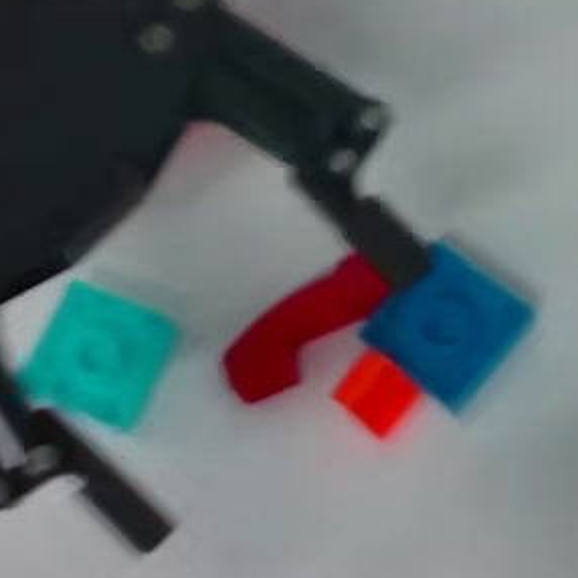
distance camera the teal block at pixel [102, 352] 31.9 centimeters
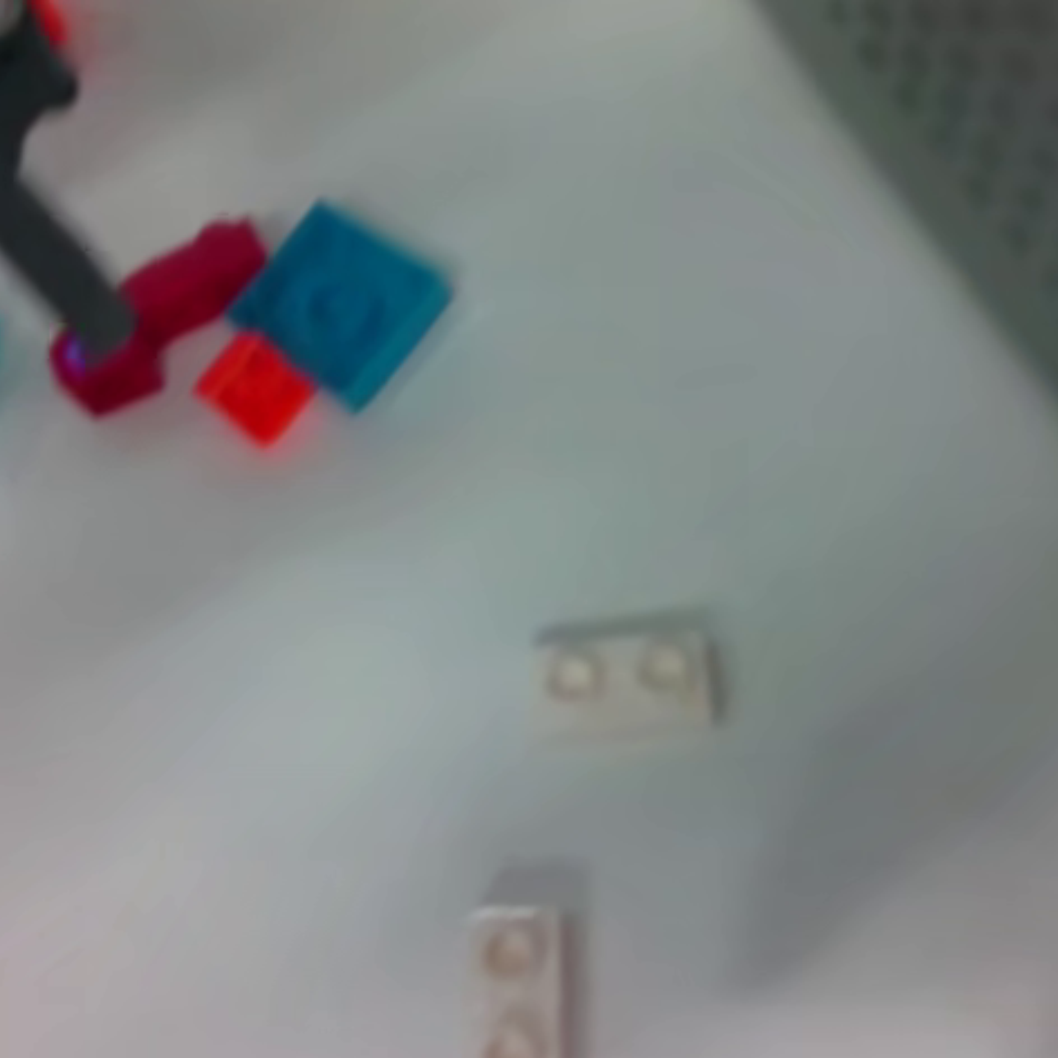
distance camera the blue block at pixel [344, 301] 26.5 centimeters
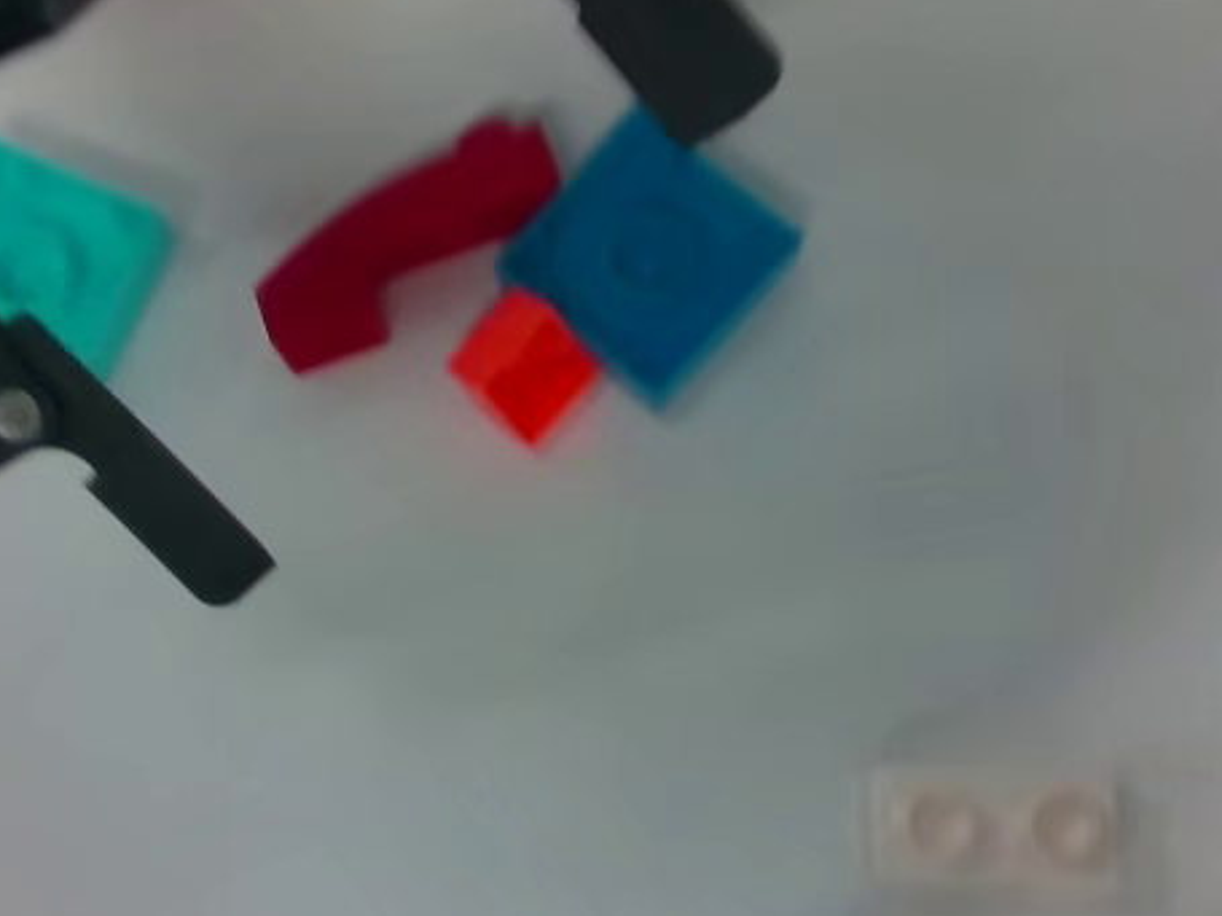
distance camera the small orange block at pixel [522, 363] 23.1 centimeters
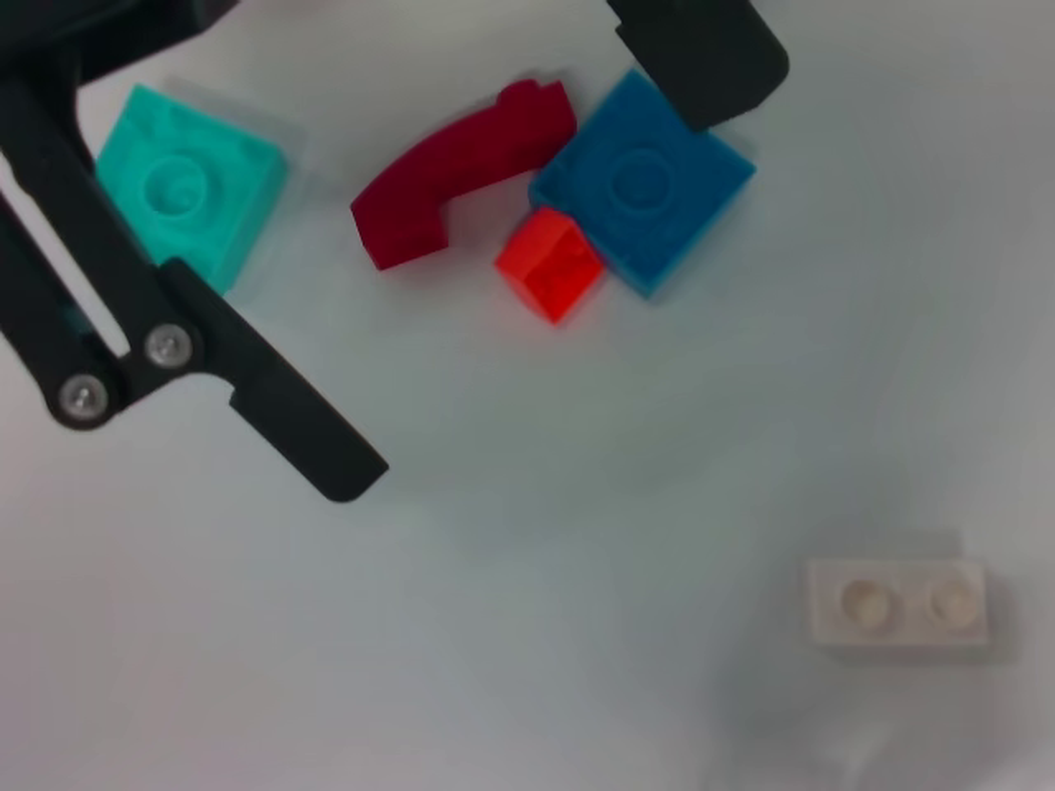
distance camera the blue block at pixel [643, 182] 19.7 centimeters
